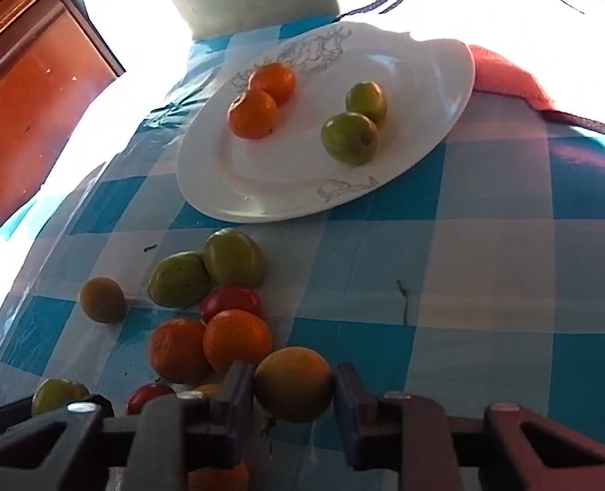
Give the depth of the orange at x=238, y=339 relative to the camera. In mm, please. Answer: 202
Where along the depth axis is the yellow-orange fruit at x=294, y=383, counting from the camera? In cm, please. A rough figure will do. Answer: 13
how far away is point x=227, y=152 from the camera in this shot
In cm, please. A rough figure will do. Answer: 32
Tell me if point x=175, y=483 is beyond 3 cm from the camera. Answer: yep
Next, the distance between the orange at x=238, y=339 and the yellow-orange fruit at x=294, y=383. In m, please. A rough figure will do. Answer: 0.08
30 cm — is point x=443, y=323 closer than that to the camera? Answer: yep
